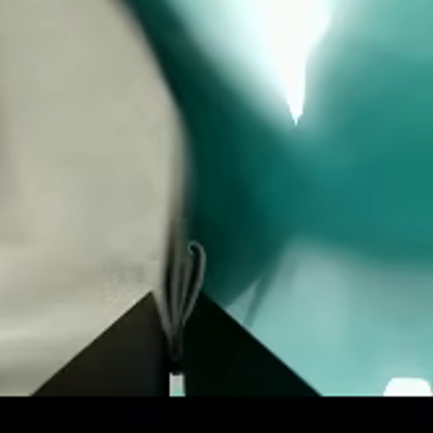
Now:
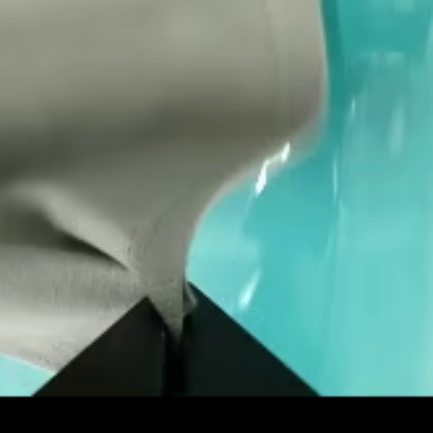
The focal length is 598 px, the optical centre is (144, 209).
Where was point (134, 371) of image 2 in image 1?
on the gripper
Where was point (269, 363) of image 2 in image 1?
on the gripper
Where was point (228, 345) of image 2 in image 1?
on the gripper
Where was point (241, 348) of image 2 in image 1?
on the gripper
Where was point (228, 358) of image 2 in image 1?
on the gripper
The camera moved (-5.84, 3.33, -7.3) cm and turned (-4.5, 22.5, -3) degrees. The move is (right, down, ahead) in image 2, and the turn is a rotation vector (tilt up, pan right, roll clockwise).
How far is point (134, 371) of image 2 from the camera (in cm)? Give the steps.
In image 1: it moves with the camera, so can't triangulate
Depth: about 11.3 cm
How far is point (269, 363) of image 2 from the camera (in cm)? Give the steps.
In image 1: it moves with the camera, so can't triangulate
Depth: about 11.5 cm
